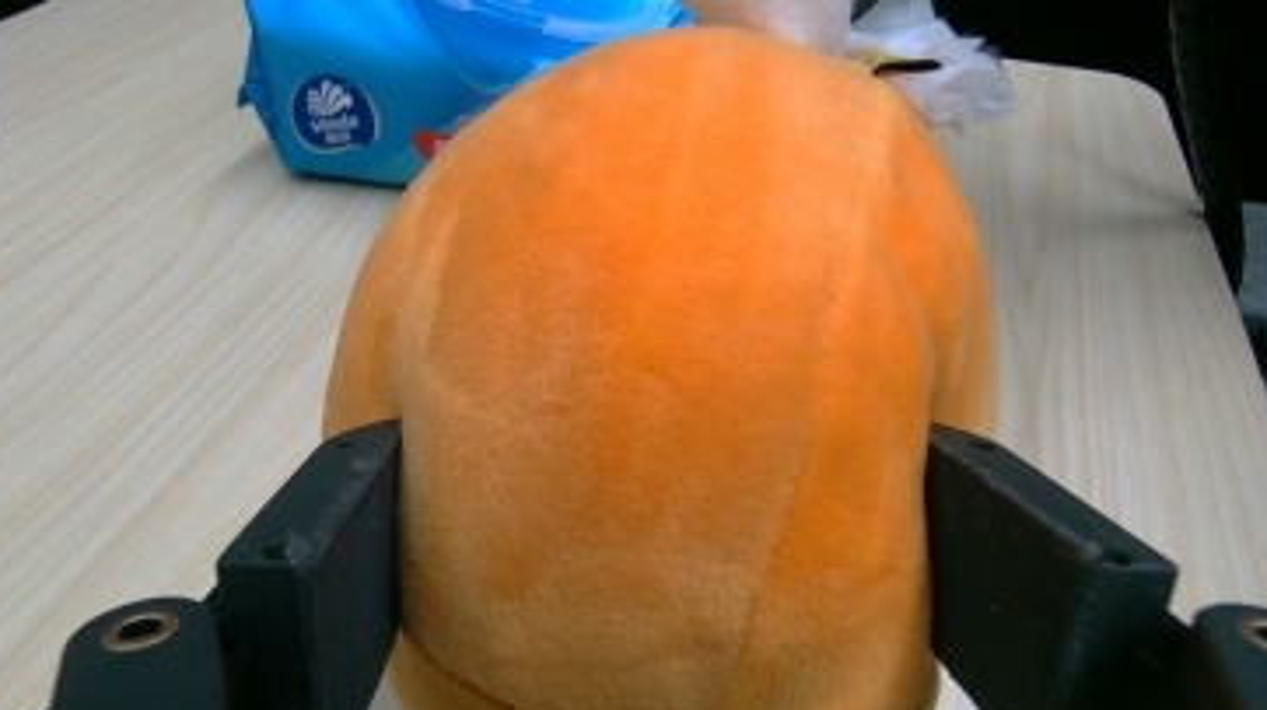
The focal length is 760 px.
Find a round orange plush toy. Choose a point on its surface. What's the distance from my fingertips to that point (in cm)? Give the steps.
Where the fingertips would meet: pixel (649, 470), depth ≈ 11.4 cm
Round orange plush toy: pixel (670, 323), depth ≈ 7.3 cm
Ahead = object depth − fingertip depth = 7.3 − 11.4 = -4.1 cm
Right of the fingertips ≈ -0.1 cm
Down from the fingertips ≈ -1.7 cm
Distance = √(ahead² + right² + down²) = √((-4.1)² + (-0.1)² + (-1.7)²) = 4.4 cm
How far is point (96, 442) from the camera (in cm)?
21.3
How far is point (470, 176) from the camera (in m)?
0.09
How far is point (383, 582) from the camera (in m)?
0.08
